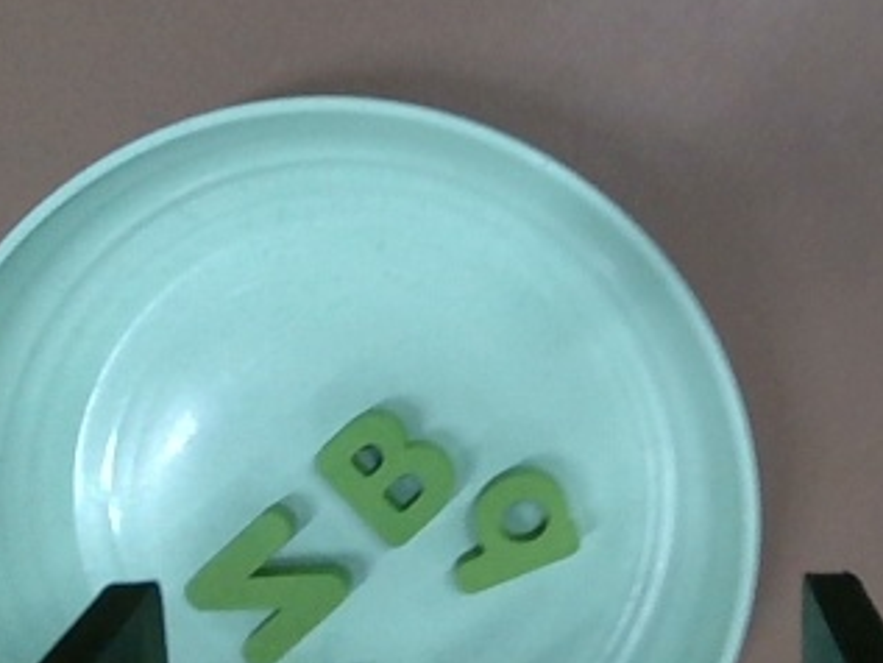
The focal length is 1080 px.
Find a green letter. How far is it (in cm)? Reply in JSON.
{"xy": [235, 583], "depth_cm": 26.3}
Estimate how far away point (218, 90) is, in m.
0.271
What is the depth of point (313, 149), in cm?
25.5
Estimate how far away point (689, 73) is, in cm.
27.4
